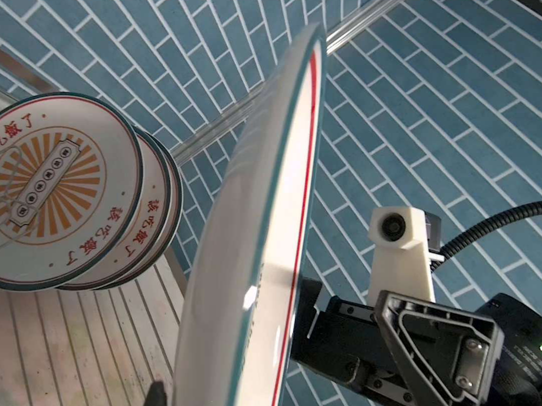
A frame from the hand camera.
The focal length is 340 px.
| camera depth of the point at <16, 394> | 23 cm. |
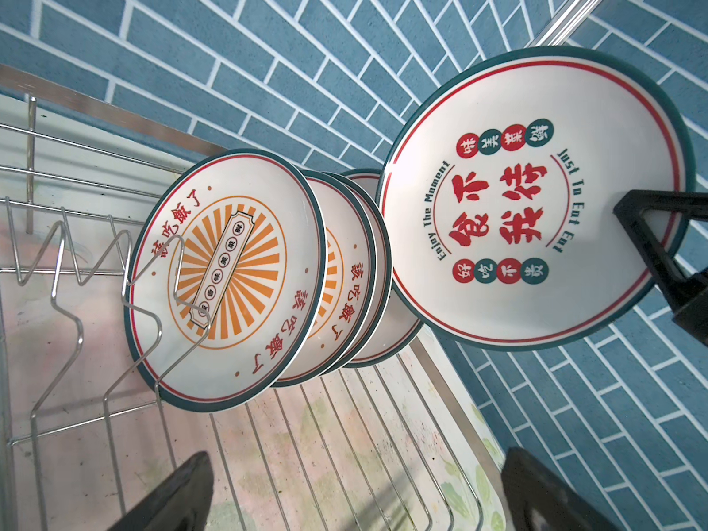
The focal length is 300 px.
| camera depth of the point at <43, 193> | 28 cm. |
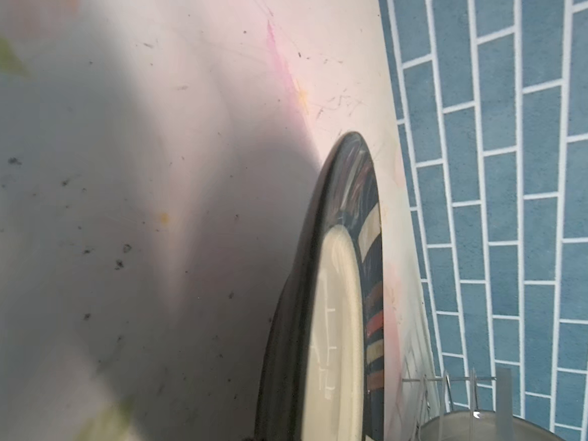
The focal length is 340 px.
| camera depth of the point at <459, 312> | 58 cm. |
